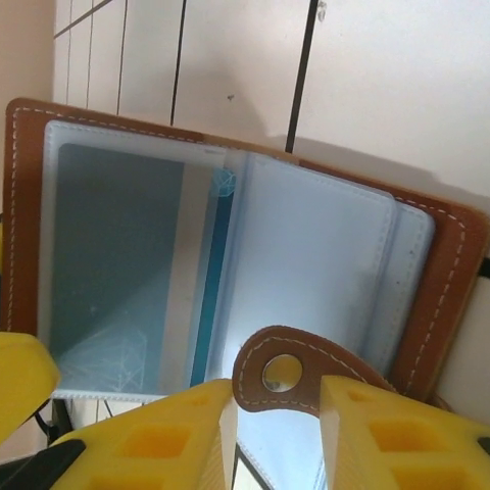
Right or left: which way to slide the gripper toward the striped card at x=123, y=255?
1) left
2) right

1

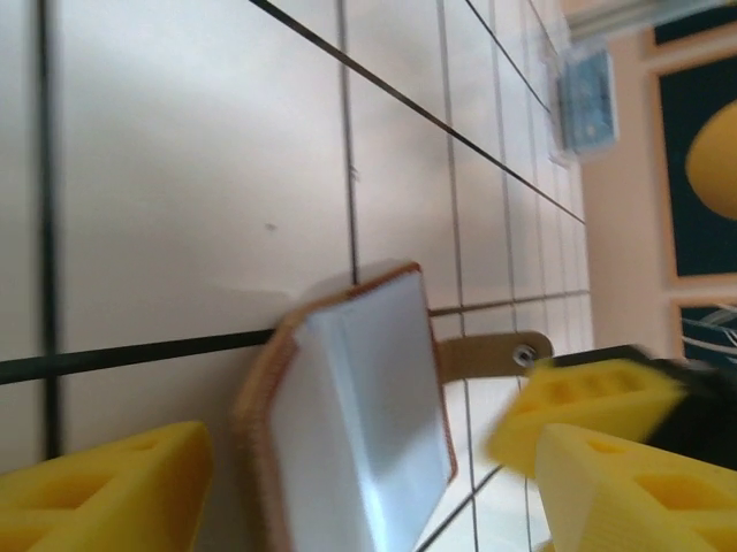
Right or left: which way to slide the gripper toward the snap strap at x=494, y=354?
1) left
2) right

2

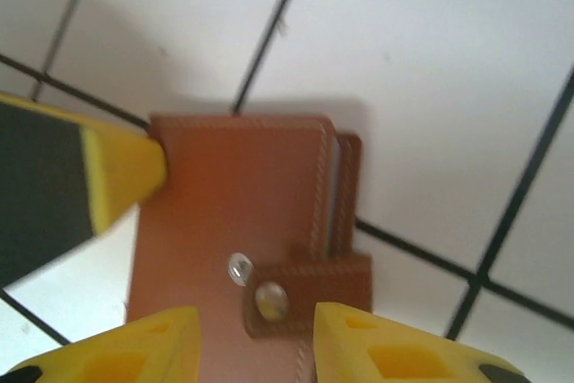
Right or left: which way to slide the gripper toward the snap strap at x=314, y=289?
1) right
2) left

1

